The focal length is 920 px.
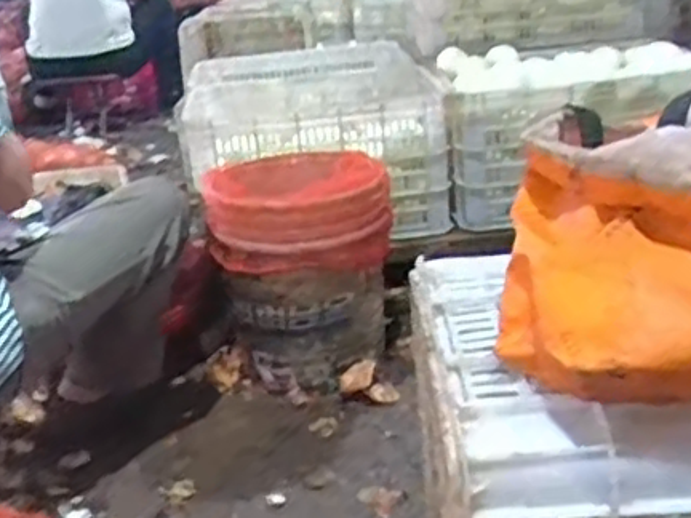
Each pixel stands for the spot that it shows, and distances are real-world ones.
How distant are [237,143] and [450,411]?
4.071 feet

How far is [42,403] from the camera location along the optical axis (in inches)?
63.55

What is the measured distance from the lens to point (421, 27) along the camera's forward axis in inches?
90.46

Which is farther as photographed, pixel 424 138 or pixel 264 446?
pixel 424 138

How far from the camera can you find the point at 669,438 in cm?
58.1

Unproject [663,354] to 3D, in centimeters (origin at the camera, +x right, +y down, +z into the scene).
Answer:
(18.2, 5.4, 53.9)

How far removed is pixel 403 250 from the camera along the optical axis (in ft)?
6.211

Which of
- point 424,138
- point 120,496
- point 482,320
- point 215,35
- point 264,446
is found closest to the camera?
point 482,320

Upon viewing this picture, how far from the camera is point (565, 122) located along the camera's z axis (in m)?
0.757

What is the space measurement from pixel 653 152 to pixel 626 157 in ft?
0.067

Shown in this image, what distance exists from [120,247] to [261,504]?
43.0 cm

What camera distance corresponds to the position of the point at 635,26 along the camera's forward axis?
2.077 meters

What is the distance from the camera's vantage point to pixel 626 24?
2.112m

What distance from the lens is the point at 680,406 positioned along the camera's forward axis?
1.909 ft

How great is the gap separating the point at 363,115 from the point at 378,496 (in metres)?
0.770

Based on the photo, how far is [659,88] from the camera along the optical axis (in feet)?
5.964

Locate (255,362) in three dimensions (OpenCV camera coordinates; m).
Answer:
(-0.164, 0.187, 1.671)

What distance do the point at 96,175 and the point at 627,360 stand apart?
1.568 metres

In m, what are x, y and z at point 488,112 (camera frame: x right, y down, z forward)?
(0.287, -0.294, 1.875)

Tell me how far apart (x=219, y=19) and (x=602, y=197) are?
238.0 cm

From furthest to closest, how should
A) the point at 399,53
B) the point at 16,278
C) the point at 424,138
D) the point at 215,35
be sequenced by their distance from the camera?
the point at 215,35
the point at 399,53
the point at 424,138
the point at 16,278

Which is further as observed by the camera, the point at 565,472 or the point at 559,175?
the point at 559,175

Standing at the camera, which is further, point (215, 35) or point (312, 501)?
point (215, 35)
